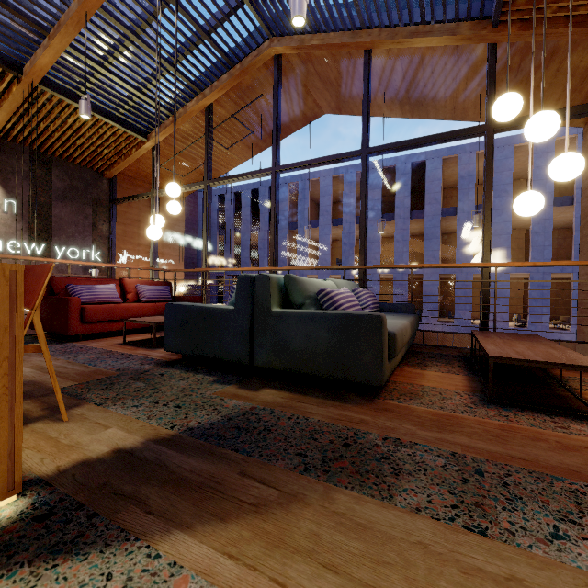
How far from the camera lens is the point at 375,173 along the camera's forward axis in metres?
22.2

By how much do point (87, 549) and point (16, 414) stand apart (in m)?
0.49

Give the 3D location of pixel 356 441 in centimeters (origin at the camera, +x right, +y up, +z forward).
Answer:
(31, -72, 144)

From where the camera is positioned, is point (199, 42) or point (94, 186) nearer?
point (199, 42)

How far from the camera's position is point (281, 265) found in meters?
26.0

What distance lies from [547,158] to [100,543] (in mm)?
24640

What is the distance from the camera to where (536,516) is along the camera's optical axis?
98cm

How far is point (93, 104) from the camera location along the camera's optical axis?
6.85 meters

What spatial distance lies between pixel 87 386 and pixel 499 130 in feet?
20.7

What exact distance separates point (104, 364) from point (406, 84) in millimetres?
7942

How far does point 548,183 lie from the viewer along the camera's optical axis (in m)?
17.6

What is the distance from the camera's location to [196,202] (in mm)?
23188

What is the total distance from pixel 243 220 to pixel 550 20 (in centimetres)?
2534

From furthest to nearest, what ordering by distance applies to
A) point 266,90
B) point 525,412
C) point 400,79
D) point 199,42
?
point 266,90, point 400,79, point 199,42, point 525,412

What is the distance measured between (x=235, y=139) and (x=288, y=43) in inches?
143

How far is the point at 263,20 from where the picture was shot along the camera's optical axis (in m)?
5.93

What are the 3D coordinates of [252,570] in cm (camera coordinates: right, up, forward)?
(-11, -72, 77)

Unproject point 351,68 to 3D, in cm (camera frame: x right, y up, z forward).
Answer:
(130, 512, 667)

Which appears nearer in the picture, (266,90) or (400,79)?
(400,79)

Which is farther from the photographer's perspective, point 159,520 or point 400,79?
point 400,79

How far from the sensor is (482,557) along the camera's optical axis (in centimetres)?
82

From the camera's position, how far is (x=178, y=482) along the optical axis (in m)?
1.11

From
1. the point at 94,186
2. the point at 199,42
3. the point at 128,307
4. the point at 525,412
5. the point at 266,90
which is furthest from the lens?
the point at 94,186
